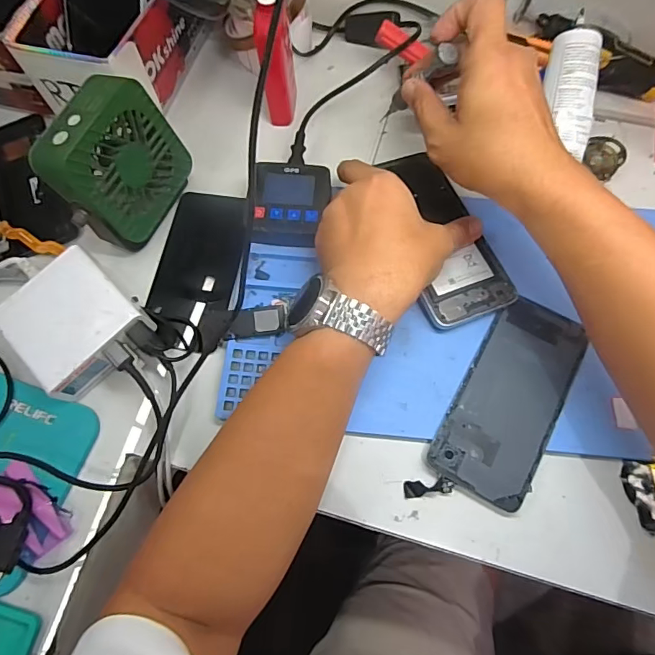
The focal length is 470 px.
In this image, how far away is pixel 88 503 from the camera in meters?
0.35

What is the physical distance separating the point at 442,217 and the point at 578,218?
0.15m

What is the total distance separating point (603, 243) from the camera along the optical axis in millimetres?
276

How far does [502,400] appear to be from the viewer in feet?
1.19

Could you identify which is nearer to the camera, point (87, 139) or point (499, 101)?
point (499, 101)

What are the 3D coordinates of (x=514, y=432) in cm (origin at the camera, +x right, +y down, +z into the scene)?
(14.0, 7.9, 35.3)

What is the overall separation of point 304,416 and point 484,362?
16.2 centimetres

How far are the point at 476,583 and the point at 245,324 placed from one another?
37.7 cm

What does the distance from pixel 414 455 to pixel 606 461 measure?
144mm

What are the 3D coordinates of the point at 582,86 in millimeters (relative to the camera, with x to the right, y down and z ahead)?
(213, -201, 391)

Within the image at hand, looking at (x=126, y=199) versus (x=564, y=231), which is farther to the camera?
(x=126, y=199)

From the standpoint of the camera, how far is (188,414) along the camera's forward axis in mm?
373

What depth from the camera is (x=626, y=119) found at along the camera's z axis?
465mm

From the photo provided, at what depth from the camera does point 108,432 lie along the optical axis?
1.219 feet

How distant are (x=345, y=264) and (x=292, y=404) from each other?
0.10 meters

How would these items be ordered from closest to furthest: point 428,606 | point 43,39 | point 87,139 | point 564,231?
point 564,231 < point 87,139 < point 43,39 < point 428,606

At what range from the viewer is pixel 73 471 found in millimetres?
351

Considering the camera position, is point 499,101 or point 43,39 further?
point 43,39

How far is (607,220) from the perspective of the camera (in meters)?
0.28

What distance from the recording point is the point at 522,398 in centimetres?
36.3

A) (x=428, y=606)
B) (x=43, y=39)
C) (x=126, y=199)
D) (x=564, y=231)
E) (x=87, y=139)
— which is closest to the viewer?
(x=564, y=231)

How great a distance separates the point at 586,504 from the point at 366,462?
16.3 centimetres

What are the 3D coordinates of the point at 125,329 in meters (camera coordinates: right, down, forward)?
(-0.152, 0.001, 0.354)
